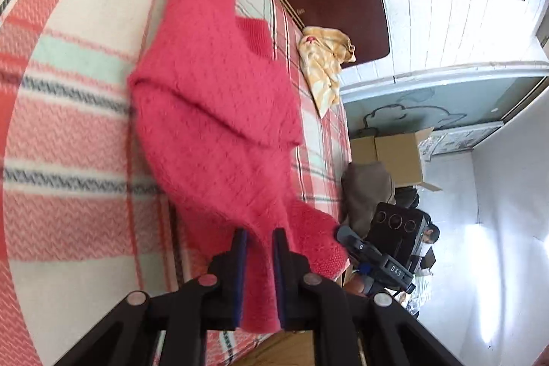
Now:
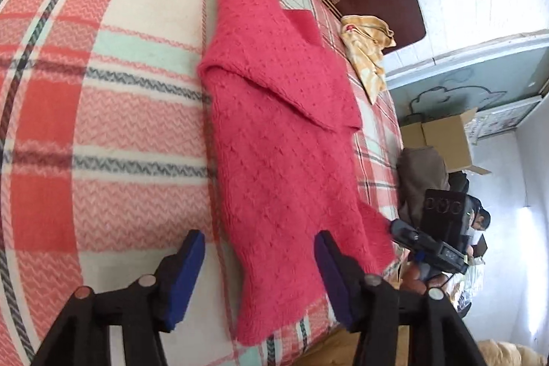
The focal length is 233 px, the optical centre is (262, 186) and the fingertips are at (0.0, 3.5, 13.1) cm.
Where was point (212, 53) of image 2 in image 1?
[142, 64]
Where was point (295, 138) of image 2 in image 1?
[223, 154]
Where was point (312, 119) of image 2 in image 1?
[244, 134]
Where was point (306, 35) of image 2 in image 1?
[255, 46]
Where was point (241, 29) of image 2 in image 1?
[178, 39]
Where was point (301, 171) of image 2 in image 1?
[225, 188]
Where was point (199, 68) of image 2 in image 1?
[128, 80]
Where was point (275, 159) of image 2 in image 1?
[197, 176]
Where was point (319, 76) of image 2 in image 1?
[259, 90]
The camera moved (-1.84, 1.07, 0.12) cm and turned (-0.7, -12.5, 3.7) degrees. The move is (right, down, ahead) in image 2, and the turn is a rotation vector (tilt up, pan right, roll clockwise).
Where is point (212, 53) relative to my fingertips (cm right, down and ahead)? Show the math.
Same point in image 1: (142, 64)
Lens distortion: noticeable, but triangulation still works here
Without the rotation = (142, 64) rotated by (0.7, 12.5, -3.7) degrees = (193, 77)
Parallax in y = 77 − 53 = 24 px
Pixels from centre = 77 − 186 = -109 px
Depth = (focal length × move down − pixels from centre × move ahead) / parallax = (233 × 1.07 − (-109) × 0.12) / 24 = (249.31 − (-13.08)) / 24 = 262.39 / 24 = 10.9 cm
Right of the camera ≈ -2.7 cm
Down from the camera ≈ -7.2 cm
From the fingertips = (right, down, depth) − fingertips = (-2.7, -7.2, 10.9) − (0.0, 3.5, 13.1) = (-2.7, -10.7, -2.2) cm
Would the fingertips close on that exact spot? no
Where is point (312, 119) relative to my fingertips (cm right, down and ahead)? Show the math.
Same point in image 1: (244, 134)
Lens distortion: too large to triangulate
Depth by eye ≈ 18.1 cm
Right of the camera ≈ 4.1 cm
Down from the camera ≈ -5.5 cm
From the fingertips = (right, down, depth) − fingertips = (4.1, -5.5, 18.1) − (0.0, 3.5, 13.1) = (4.1, -9.0, 5.0) cm
Would the fingertips close on that exact spot? no
